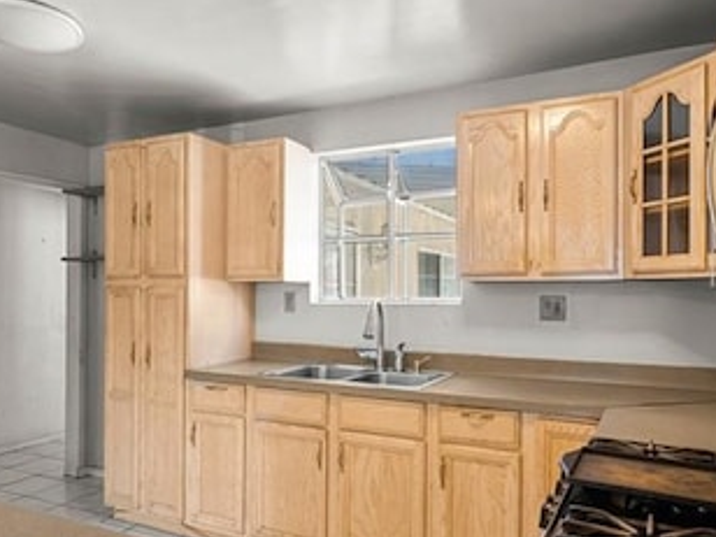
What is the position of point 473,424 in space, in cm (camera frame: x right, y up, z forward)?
(46, -64, 250)

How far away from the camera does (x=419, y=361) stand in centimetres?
327

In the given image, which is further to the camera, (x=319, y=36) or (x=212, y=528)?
(x=212, y=528)

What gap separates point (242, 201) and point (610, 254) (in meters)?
1.94

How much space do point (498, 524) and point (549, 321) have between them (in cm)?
104

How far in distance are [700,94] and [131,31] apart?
2.20m

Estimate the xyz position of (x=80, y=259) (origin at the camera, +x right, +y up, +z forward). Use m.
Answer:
(-1.99, 0.06, 4.22)

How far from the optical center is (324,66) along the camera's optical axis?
2.93 meters

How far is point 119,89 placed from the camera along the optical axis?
10.5ft

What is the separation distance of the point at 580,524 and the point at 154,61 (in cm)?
259

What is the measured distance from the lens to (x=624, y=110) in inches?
103

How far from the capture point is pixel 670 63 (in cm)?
284

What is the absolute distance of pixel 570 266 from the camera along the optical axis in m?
2.69

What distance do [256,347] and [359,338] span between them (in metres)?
0.70

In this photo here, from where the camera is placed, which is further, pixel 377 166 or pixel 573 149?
pixel 377 166

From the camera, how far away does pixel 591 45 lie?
9.02ft

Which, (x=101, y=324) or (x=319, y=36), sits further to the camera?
(x=101, y=324)

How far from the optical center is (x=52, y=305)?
17.3 feet

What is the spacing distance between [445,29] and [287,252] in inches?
55.6

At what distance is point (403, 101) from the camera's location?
342cm

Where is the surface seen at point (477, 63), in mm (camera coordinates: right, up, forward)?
(549, 950, 2933)

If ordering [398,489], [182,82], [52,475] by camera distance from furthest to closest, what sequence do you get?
[52,475], [182,82], [398,489]

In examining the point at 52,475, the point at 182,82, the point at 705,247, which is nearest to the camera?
the point at 705,247
